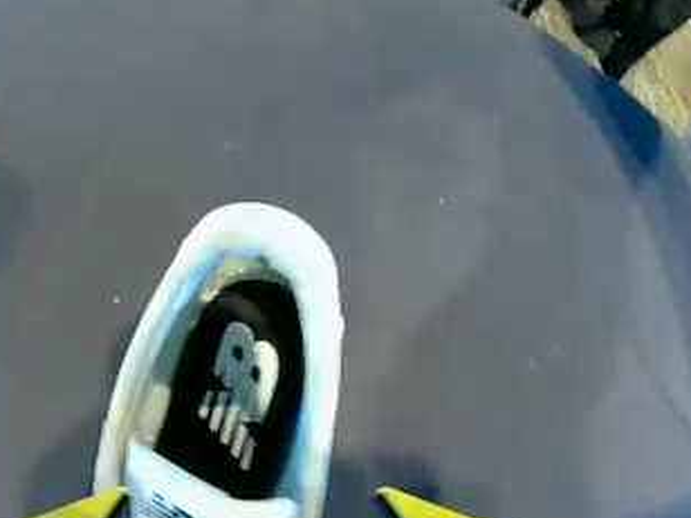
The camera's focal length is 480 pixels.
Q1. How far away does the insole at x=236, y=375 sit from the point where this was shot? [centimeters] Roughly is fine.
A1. The depth is 19 cm.

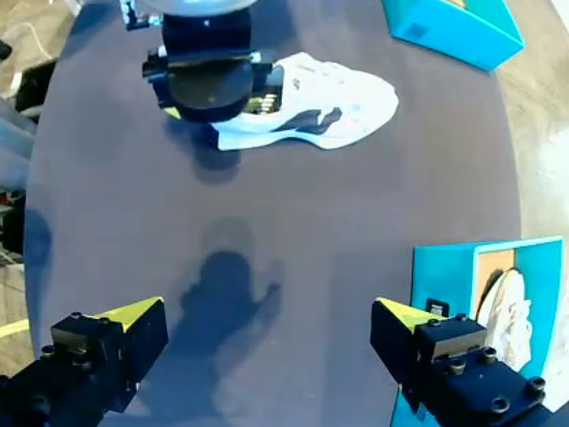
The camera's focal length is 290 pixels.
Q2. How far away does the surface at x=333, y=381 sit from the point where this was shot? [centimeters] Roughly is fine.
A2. The depth is 40 cm.

